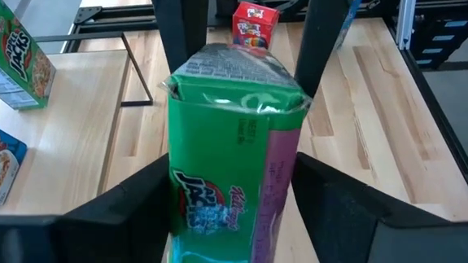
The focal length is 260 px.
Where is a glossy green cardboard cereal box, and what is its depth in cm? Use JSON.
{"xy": [238, 100], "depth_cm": 6.8}
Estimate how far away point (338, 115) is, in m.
0.491
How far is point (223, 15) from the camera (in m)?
0.621
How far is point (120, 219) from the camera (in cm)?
5.6
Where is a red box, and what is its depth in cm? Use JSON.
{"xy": [255, 18], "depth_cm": 46.4}
